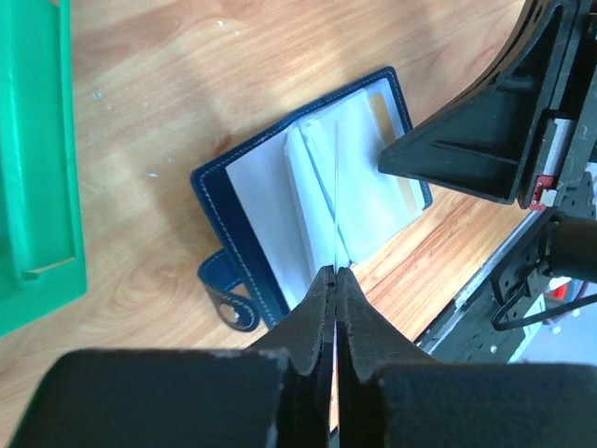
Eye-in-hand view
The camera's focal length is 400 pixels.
Looking at this photo, what's the depth of the spot at (x=301, y=332)?
=> 8.6 centimeters
Work out how far the spot at (x=84, y=330) is from the camera's viewpoint.
=> 19.2 centimeters
Who's closer to the camera, the spot at (x=320, y=119) or the spot at (x=5, y=119)?
=> the spot at (x=5, y=119)
the depth at the tan card at (x=386, y=126)?
=> 26.1 centimeters
How far into the scene is the spot at (x=306, y=132), counting from the camera?
=> 23.0 centimeters
